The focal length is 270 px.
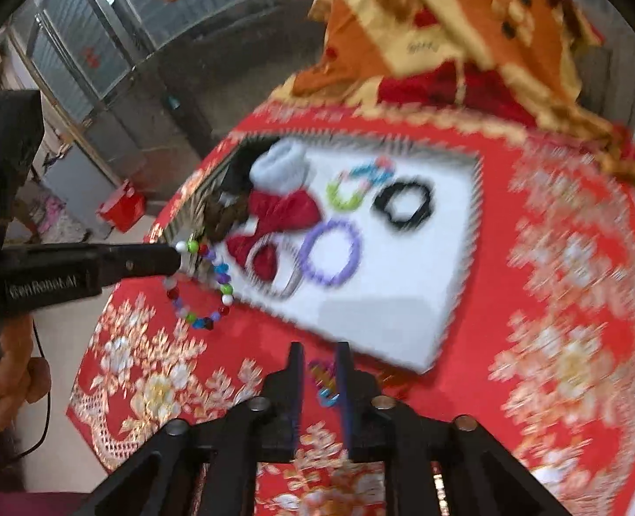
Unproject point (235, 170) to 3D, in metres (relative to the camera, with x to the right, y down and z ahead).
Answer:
(-0.105, -0.116, 0.329)

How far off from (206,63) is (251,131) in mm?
639

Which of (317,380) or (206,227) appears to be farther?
(206,227)

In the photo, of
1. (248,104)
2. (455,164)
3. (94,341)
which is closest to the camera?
(455,164)

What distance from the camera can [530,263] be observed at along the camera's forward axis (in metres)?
0.197

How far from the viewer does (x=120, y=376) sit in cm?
24.8

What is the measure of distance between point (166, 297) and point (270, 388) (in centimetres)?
26.6

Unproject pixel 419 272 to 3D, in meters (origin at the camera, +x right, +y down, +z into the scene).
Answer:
(0.088, 0.011, 0.221)

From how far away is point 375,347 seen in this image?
0.197m

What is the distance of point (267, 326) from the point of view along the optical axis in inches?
9.25

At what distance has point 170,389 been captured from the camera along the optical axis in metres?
0.223

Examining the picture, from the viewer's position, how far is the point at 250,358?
0.221 metres

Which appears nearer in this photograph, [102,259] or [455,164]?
[102,259]

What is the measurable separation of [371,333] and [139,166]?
2143mm

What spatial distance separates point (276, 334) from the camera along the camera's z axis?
22.8 cm

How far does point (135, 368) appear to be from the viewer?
0.249 m

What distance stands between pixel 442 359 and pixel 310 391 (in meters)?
0.106

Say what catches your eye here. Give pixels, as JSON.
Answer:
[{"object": "small colourful bracelet", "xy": [326, 383]}]
